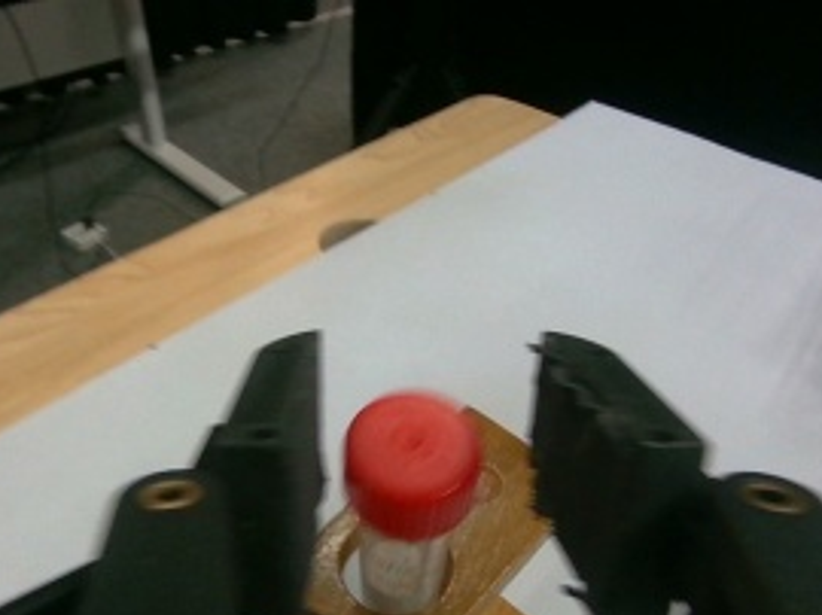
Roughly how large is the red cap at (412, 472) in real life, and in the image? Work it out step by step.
Physical size ≈ 1.8 cm
Edges: (412, 394), (412, 540)
Size in the image = 540 - 394 = 146 px
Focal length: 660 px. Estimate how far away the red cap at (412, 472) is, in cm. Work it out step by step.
Depth = focal length × physical size / size in the image = 660 × 1.8 / 146 = 8.1 cm
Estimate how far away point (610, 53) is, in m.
1.01
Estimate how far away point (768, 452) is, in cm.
26.8
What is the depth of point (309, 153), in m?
1.75
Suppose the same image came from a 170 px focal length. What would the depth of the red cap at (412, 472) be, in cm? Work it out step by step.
Depth = focal length × physical size / size in the image = 170 × 1.8 / 146 = 2.1 cm
